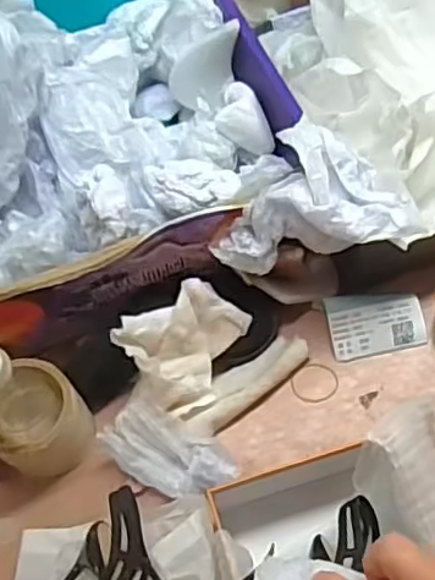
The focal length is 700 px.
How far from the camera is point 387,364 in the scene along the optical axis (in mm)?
707

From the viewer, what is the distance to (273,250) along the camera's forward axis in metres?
0.646

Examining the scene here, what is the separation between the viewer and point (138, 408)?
26.04 inches

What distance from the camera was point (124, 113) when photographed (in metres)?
0.703

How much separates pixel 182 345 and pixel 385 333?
20.7cm

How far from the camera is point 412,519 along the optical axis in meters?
0.548

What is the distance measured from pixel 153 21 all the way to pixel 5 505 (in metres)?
0.499

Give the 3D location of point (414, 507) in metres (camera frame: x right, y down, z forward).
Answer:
(0.163, 0.180, 0.550)

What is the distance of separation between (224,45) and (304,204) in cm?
23.4

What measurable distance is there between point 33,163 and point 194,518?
1.181ft

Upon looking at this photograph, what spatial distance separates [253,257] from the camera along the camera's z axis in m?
0.647

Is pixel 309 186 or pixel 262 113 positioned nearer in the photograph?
pixel 309 186

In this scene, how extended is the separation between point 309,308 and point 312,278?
3.2 centimetres

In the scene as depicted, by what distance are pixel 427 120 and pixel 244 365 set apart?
0.303m

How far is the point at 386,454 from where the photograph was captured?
57.2 centimetres

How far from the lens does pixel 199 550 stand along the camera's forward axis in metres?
0.566

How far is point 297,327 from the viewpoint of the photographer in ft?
2.385

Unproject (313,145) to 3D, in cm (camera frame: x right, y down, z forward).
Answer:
(8.4, -12.1, 61.0)

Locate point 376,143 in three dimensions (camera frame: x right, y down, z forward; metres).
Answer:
(0.155, -0.138, 0.679)
